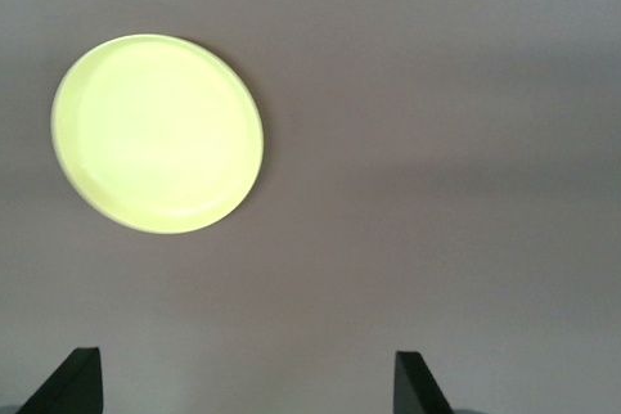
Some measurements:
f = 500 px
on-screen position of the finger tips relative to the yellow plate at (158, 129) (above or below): below
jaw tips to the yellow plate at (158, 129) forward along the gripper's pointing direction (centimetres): 29.6
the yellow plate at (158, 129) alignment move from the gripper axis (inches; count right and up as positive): -4.0, 2.9
